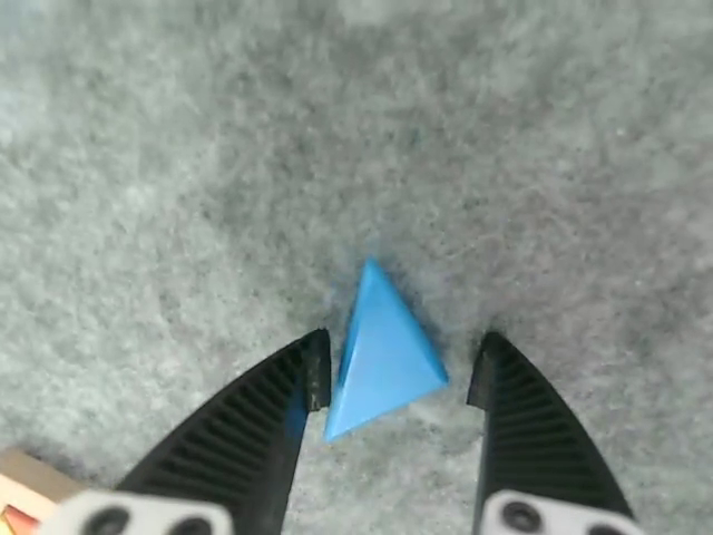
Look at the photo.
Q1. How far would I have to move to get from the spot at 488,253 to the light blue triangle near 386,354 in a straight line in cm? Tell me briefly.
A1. Looks like 3.2 centimeters.

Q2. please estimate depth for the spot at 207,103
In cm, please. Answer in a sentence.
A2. Its depth is about 10.6 centimeters.

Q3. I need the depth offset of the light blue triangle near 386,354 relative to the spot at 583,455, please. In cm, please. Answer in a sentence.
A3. I'd say 2.9 centimeters.

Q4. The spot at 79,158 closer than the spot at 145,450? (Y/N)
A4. Y.

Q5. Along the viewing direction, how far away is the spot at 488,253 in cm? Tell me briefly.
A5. Close to 11.2 centimeters.

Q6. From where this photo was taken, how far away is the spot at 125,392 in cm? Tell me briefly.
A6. Depth: 14.0 centimeters.

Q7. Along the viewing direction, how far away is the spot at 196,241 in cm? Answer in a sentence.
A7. I'd estimate 11.9 centimeters.

